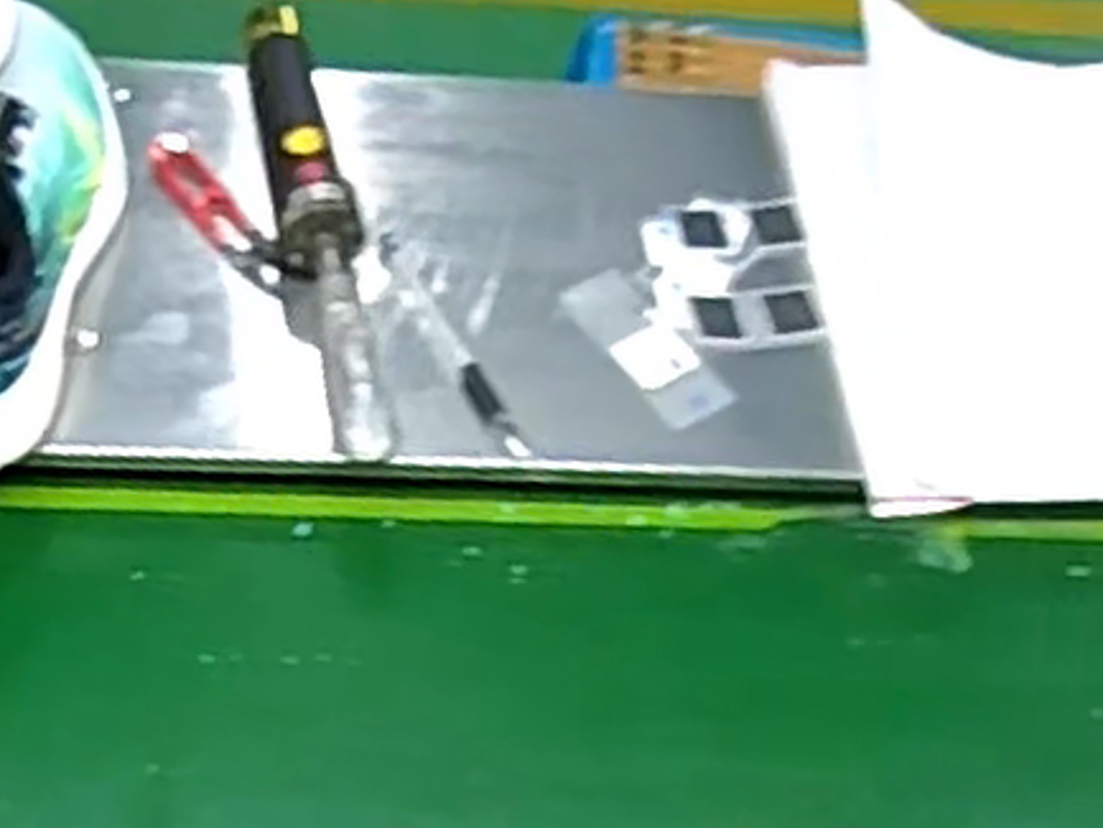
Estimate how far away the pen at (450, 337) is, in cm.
76.7
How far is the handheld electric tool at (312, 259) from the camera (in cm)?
77.9
